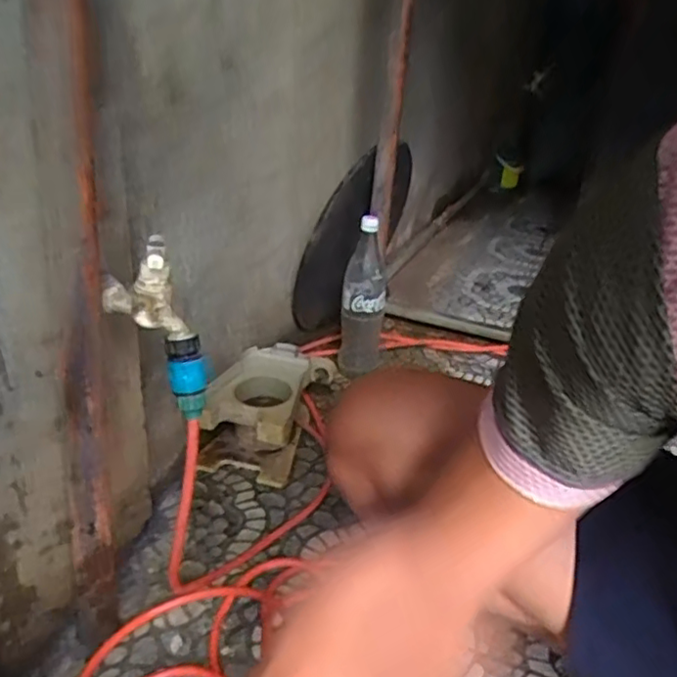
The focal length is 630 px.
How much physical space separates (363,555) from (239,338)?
73.6cm

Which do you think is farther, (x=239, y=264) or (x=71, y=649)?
(x=239, y=264)

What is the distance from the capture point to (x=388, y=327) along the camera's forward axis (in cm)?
143.0

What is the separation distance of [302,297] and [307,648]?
3.044ft

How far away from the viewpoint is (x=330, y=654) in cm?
39.9

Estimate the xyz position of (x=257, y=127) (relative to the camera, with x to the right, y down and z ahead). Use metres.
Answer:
(-0.130, -0.338, 1.011)

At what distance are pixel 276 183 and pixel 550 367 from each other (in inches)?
36.11

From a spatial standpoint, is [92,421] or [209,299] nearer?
[92,421]

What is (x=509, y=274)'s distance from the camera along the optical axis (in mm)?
1832

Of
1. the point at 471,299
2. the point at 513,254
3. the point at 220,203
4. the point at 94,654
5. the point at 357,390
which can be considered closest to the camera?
the point at 357,390

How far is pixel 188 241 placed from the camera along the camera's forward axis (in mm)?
907

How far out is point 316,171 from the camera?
1.29 meters

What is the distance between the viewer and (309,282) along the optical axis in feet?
4.22

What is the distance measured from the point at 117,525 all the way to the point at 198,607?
142mm

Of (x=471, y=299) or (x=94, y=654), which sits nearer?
(x=94, y=654)

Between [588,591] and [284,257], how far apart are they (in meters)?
0.87

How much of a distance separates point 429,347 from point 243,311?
47.1cm

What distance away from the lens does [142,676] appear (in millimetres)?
686

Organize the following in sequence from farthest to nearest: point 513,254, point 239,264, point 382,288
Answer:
point 513,254, point 382,288, point 239,264

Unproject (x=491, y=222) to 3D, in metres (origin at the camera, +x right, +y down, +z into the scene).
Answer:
(0.567, -0.429, 2.332)

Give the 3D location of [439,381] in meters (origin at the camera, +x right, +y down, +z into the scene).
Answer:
(0.089, 0.037, 0.551)

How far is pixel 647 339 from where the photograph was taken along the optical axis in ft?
0.82

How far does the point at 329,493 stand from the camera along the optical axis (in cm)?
95.8
